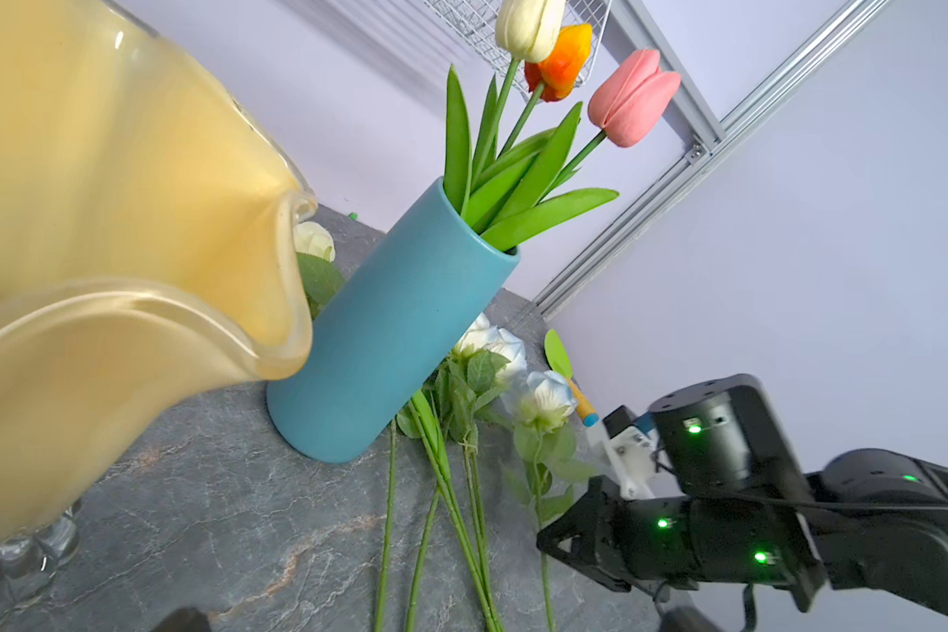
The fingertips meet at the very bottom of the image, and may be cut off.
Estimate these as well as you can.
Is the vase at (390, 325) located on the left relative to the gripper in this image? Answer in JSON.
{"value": true}
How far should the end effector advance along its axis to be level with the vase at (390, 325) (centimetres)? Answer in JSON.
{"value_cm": 22.1}
